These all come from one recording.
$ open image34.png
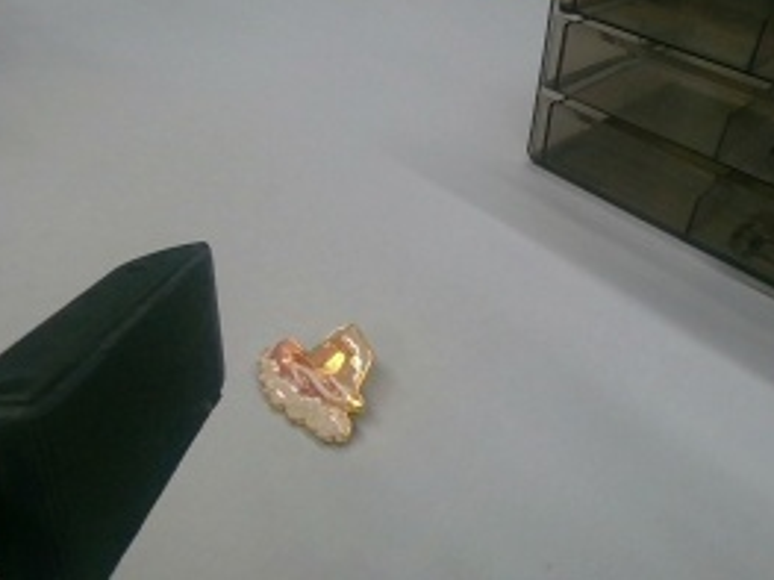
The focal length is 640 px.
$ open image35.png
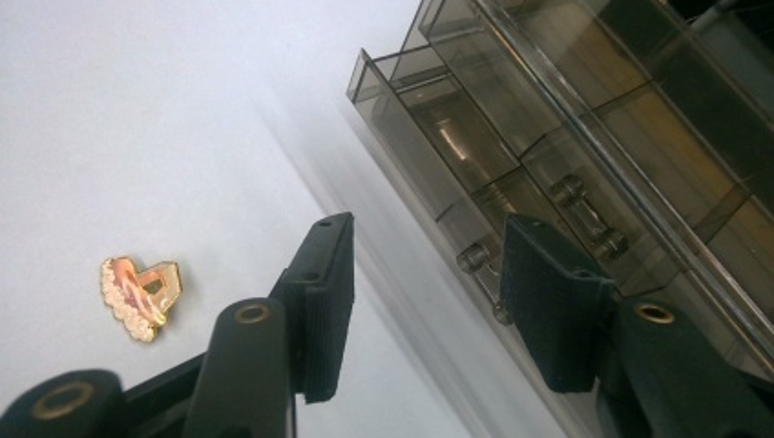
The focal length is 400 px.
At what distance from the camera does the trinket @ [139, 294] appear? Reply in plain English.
The depth is 159 mm.
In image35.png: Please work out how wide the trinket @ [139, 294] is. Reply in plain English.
Something like 28 mm.
